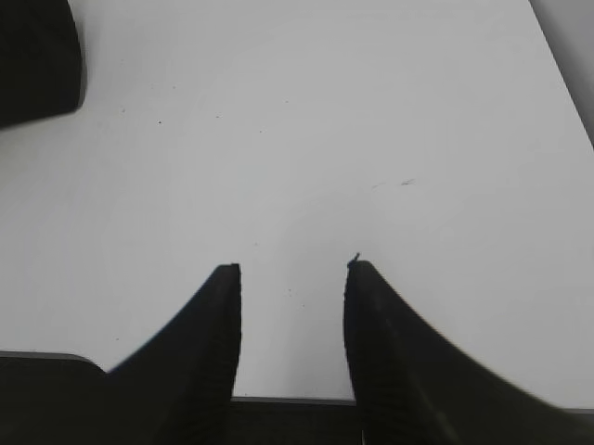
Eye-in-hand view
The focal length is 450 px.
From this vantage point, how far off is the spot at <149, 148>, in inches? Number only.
17.2
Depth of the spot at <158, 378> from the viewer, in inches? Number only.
2.8
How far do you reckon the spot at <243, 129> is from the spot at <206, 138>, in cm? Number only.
3.7
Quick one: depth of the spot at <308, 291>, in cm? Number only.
35.7
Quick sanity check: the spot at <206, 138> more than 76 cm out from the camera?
Nope.
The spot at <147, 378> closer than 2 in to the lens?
Nope.
